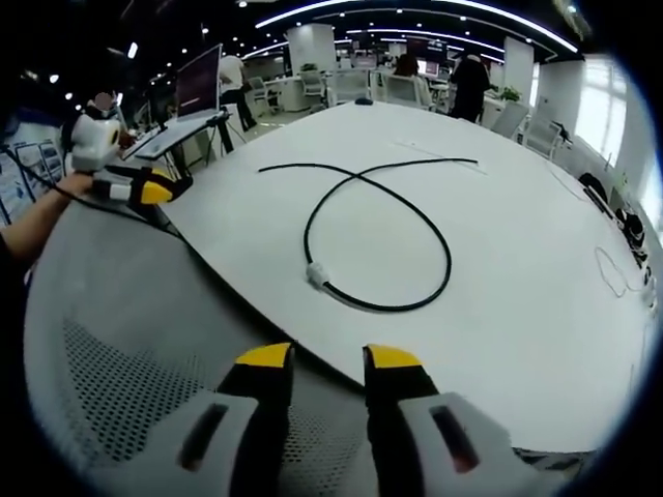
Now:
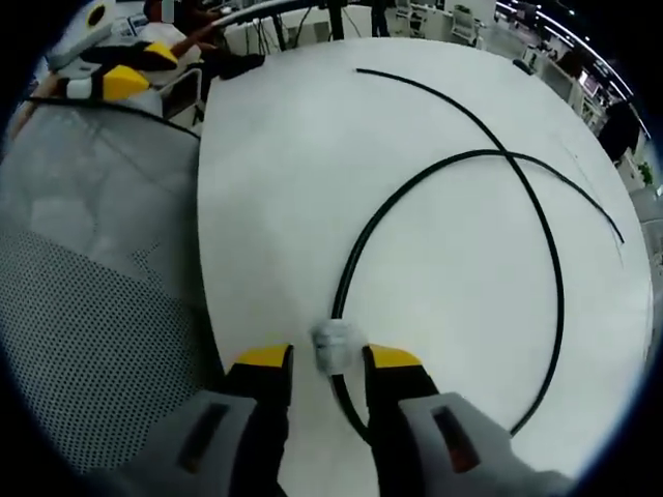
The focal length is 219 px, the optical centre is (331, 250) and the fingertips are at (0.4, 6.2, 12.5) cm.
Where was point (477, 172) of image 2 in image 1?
[342, 194]
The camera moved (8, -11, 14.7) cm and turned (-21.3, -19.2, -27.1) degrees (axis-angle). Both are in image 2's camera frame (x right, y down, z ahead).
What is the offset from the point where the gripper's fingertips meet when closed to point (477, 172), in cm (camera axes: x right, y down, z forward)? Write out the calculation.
Same point in image 1: (342, 194)
Lens distortion: too large to triangulate
Depth ≈ 16.1 cm
Right of the camera ≈ 13.5 cm
Down from the camera ≈ -7.3 cm
Offset = (right, down, depth) - fingertips = (13.5, -7.3, 16.1) - (0.4, 6.2, 12.5) = (13.1, -13.5, 3.6) cm
Would closing now pinch that exact spot? no
